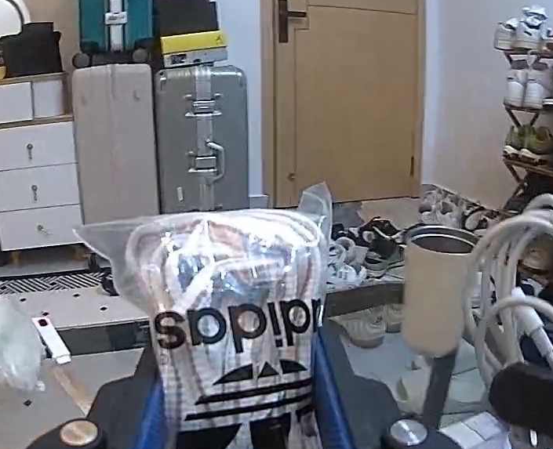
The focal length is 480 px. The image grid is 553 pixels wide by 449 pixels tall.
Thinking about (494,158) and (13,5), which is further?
(494,158)

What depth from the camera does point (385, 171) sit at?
8.766ft

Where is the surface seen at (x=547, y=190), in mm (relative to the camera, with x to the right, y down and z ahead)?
(1093, -130, 1722)

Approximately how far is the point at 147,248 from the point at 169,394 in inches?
1.37

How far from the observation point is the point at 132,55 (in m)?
1.658

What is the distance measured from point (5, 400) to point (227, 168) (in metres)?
1.480

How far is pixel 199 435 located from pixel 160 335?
0.077 feet

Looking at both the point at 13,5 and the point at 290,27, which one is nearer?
the point at 13,5

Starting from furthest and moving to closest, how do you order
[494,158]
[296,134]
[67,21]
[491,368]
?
[296,134], [494,158], [67,21], [491,368]

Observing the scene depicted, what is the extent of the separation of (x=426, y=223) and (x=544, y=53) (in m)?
0.942

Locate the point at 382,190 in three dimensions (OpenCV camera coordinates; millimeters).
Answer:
(606, -195, 2707)

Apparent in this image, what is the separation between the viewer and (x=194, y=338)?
0.325 ft

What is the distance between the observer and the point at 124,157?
170.4 centimetres

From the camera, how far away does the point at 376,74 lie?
8.071 feet

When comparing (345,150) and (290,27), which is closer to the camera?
(290,27)

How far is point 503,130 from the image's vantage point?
6.857 feet

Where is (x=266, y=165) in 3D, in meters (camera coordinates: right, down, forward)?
(-0.051, -0.297, 2.426)

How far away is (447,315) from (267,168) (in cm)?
199.8

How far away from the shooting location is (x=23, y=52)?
152.5 cm

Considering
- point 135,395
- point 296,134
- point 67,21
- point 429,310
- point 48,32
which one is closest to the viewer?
point 135,395

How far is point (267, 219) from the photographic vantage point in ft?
0.395

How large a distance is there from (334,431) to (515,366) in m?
0.061

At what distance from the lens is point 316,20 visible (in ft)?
7.421
